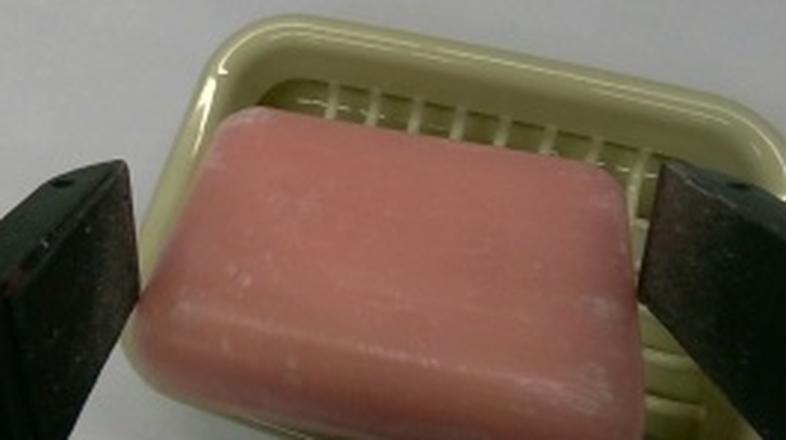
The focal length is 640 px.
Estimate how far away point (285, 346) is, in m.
0.101
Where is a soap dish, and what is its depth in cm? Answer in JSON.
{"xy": [329, 69], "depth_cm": 14.4}
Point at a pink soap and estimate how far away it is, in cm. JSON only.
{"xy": [370, 323], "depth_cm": 9.8}
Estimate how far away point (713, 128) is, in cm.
12.4
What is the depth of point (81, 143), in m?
0.174
